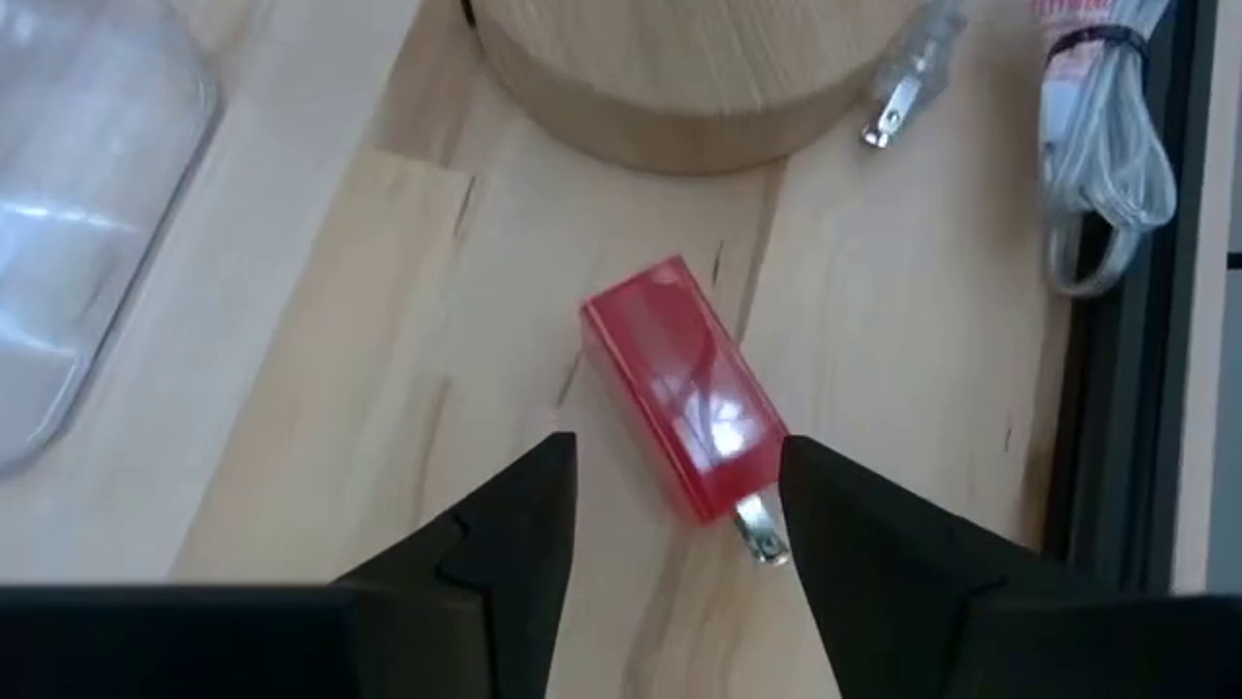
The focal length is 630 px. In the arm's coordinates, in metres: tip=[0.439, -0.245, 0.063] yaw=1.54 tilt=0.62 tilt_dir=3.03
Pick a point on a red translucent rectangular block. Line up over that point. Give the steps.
Red translucent rectangular block: at (662, 350)
Spot straight below the gripper: (660, 474)
Gap right in the picture ≈ 0.000 m
Gap up in the picture ≈ 0.027 m
Picture right, in the arm's axes = (cos(yaw), sin(yaw)) = (cos(1.54), sin(1.54)) = (0.031, 1.000)
Picture up, in the arm's axes = (-sin(yaw), cos(yaw)) = (-1.000, 0.031)
Move = gap right · picture right + gap up · picture up = 0.000 · (0.031, 1.000) + 0.027 · (-1.000, 0.031) = (-0.027, 0.001) m
Target = tip + move = (0.439, -0.245) + (-0.027, 0.001) = (0.412, -0.244) m
Length of the move = √((-0.027)² + 0.001²) = 0.027 m
Lined up before moving (within 0.02 m)? 0.027 ≥ 0.02, so no
